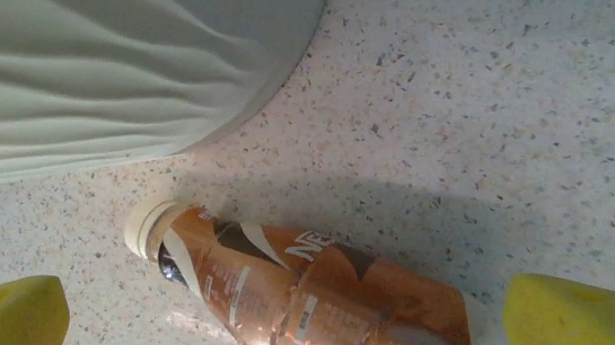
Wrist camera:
Question: The brown bottle seen at (309, 309): how far in front of the fingers, along the direction the hand points in centimeters? No need to be exact. Say it as you would aloud.
Answer: four centimetres

Question: How far does the brown bottle seen at (309, 309) sit to either side of the jaws in centimeters? No need to be exact. Say it as you would aloud.
Answer: one centimetre to the right

